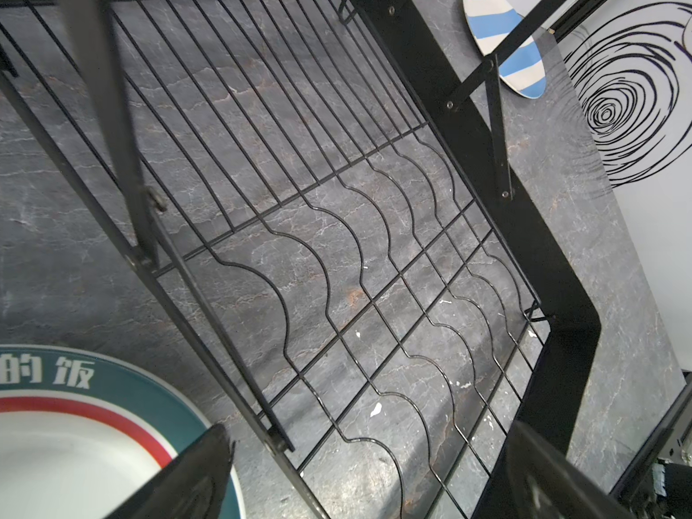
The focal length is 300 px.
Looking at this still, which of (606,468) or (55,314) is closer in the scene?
(55,314)

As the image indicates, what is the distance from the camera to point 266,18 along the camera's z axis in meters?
0.265

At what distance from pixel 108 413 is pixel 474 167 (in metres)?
0.319

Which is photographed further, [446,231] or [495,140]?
[446,231]

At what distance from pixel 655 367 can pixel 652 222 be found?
0.277 meters

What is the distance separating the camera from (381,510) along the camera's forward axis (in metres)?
0.204

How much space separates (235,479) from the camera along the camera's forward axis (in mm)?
156

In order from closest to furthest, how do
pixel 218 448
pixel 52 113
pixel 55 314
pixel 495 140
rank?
pixel 218 448, pixel 55 314, pixel 52 113, pixel 495 140

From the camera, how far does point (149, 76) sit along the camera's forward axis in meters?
0.211

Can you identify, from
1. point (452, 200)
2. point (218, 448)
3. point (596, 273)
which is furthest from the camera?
point (596, 273)

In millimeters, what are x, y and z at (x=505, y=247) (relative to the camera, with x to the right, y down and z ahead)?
(169, -12, 303)

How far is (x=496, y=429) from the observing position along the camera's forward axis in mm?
263

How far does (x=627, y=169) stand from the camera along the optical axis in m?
0.578

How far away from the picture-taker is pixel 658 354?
46.3 cm

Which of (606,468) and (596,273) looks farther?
(596,273)

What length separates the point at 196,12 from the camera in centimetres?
23.8

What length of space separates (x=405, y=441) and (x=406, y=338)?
7.2 centimetres

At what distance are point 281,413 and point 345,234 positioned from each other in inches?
5.05

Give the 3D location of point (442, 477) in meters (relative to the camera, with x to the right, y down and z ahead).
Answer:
(0.077, 0.163, 0.229)

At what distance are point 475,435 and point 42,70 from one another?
385 millimetres

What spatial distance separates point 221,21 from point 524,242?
0.324 m

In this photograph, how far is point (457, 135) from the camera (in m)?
0.286

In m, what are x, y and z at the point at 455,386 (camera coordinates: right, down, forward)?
(0.098, 0.106, 0.255)
